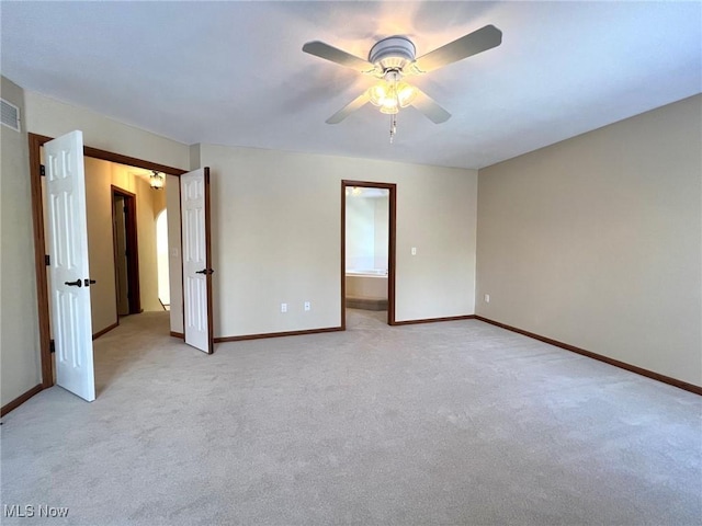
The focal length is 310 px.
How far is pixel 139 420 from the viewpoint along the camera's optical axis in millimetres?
2160

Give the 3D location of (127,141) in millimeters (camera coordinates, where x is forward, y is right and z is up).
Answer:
(3096, -2228, 1210)

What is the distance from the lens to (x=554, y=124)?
3100 millimetres

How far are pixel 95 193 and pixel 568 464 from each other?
561 centimetres

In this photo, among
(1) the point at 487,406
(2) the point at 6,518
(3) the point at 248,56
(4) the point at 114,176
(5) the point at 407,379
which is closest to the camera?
(2) the point at 6,518

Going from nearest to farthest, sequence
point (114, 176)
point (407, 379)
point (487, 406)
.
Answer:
point (487, 406) < point (407, 379) < point (114, 176)

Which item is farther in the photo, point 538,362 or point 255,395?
point 538,362

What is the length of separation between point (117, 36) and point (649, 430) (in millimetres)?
4098

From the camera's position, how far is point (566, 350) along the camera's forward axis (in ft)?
11.8

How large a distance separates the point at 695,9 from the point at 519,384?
2.64 meters

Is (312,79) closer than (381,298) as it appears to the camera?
Yes

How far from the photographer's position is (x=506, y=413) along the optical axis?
7.43 ft

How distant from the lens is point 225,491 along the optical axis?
156 centimetres

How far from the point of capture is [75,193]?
7.60 feet

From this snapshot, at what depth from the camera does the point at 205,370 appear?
2.99 metres

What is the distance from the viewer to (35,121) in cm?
246

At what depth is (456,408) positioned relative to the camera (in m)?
2.34

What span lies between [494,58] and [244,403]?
9.75 ft

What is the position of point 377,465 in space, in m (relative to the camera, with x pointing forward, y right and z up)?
(1.75, 0.15, -1.14)

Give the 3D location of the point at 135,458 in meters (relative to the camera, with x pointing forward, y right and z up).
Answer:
(1.78, -1.24, -1.13)

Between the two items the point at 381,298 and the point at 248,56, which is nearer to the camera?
the point at 248,56

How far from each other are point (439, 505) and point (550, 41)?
2571 mm

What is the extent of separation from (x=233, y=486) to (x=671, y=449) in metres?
2.56
